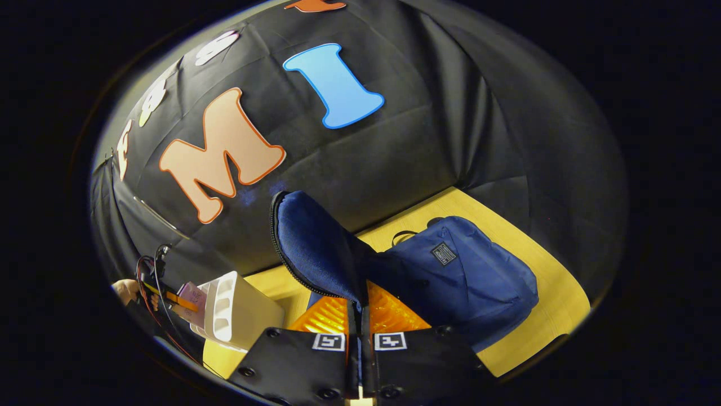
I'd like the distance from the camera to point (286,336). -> The range from the camera to point (286,336) is 0.056 metres.
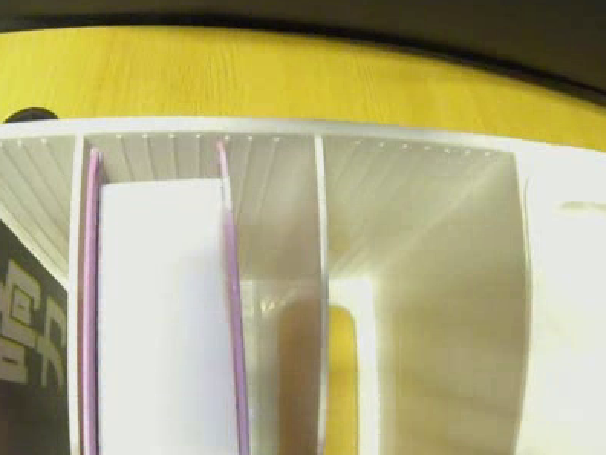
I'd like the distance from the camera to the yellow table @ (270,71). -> The range from the camera to the yellow table @ (270,71) is 0.394 metres.
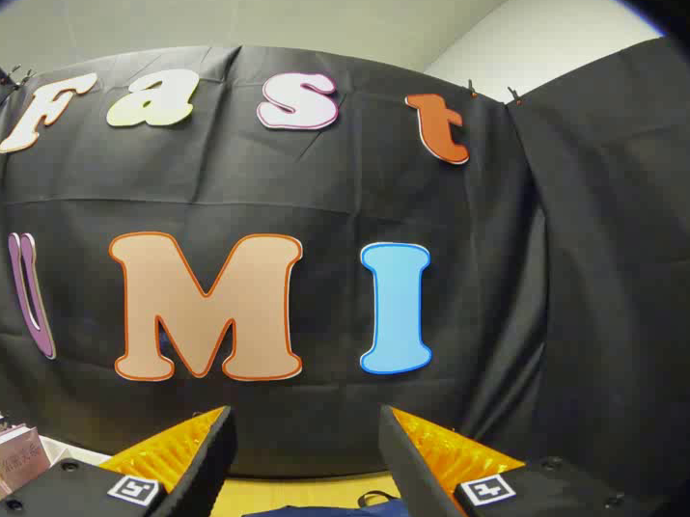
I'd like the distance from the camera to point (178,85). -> The range from the camera to point (178,85) is 0.636 metres.
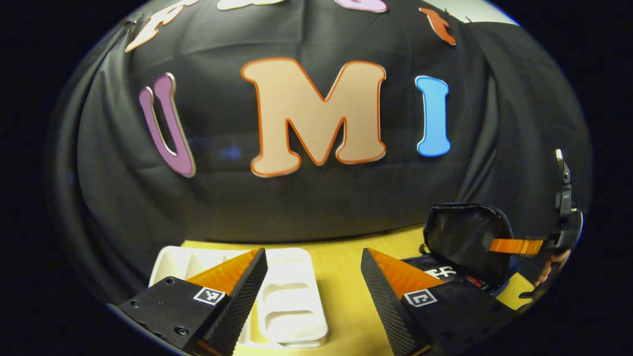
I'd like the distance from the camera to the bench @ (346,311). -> The range from the camera to the bench @ (346,311) is 0.352 metres.
